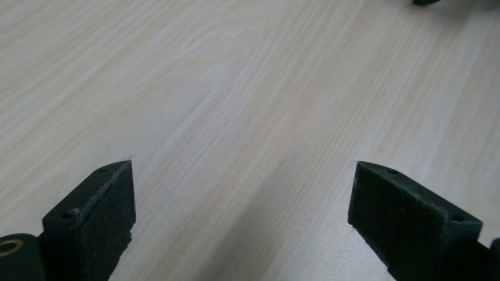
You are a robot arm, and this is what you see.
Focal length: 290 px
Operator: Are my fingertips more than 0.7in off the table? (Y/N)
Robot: Y
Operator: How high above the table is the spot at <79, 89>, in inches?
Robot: 0.0
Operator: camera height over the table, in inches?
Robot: 5.5
